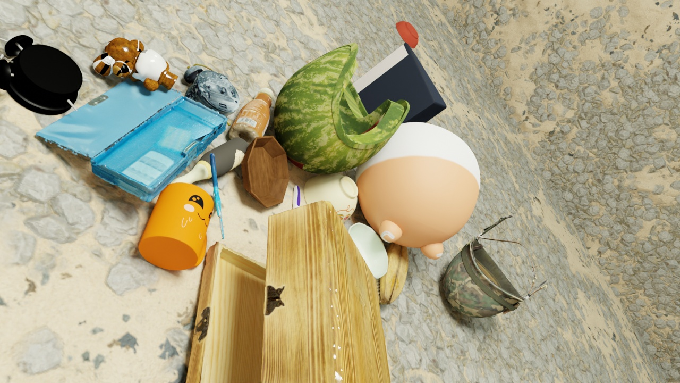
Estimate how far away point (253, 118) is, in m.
0.908
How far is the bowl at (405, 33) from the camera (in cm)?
193.3
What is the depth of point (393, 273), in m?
1.021
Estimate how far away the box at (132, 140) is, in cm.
71.8
